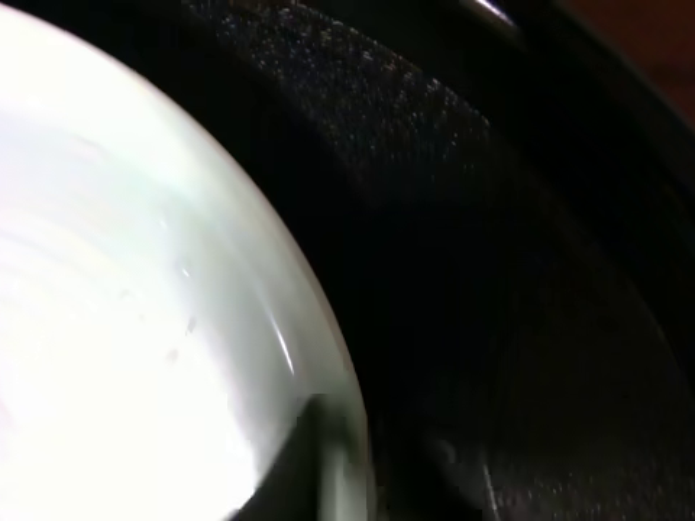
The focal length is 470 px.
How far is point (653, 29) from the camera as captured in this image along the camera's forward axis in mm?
95

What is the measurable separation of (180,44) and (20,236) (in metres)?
0.05

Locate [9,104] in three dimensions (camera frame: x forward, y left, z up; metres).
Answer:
(0.090, 0.067, 0.031)

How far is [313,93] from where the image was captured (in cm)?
9.7

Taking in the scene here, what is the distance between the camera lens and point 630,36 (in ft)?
0.31

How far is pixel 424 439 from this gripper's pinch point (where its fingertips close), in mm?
20

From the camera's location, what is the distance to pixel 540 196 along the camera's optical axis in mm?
97

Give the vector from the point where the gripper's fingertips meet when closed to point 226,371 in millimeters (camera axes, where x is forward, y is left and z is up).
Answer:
(1, 23, 12)

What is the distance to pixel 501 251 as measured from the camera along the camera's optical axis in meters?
0.10

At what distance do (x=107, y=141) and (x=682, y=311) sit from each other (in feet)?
0.40

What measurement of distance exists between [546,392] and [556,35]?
0.07 meters

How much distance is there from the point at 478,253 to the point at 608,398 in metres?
0.04

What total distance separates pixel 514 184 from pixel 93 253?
0.09 m

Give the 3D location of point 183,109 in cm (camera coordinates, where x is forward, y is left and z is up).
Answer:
(9.8, 3.5, 3.2)

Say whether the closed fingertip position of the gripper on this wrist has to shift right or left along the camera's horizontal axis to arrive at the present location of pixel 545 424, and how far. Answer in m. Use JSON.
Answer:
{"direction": "right", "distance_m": 0.044}

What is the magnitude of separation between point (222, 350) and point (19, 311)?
0.04 metres

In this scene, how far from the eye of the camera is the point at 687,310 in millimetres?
97

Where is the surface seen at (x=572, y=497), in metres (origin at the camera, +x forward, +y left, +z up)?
(0.101, -0.048, -0.051)

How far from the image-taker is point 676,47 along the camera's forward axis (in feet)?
0.31

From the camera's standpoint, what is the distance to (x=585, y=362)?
99 millimetres

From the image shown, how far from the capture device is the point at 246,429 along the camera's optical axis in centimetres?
9.8
